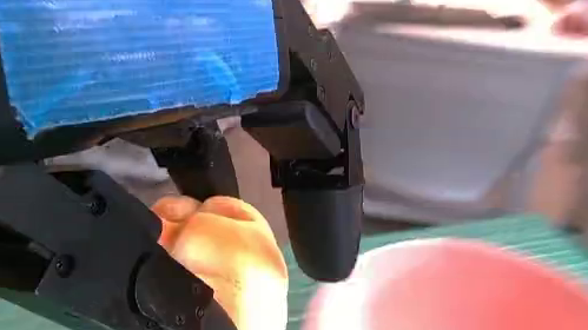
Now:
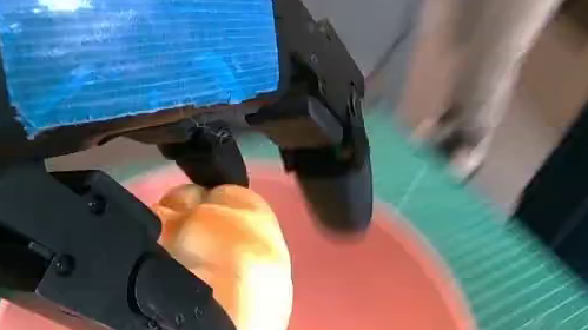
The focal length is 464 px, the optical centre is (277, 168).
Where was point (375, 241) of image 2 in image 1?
[581, 321]
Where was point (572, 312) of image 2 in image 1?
out of view
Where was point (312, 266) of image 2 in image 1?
out of view
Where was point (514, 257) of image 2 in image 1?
out of view
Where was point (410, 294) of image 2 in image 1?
out of view
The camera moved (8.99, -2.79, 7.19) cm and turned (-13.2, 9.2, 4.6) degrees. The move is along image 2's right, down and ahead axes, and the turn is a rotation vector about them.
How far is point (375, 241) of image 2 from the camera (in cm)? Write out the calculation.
Same point in image 1: (581, 321)
Lens distortion: small
With the camera's turn undone = (581, 321) rotated by (13.2, -9.2, -4.6) degrees = (480, 182)
Disparity in x = 480 - 375 = 105 px
Pixels from centre = 480 - 277 = 203 px
Depth = (focal length * move right - pixels from centre * move ahead) / disparity = (464 * 8.99 - 203 * 7.19) / 105 = (4171.36 - 1459.57) / 105 = 2711.79 / 105 = 25.8 cm
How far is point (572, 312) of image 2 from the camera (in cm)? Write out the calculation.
Same point in image 1: out of view, so can't triangulate
Depth: about 31.6 cm
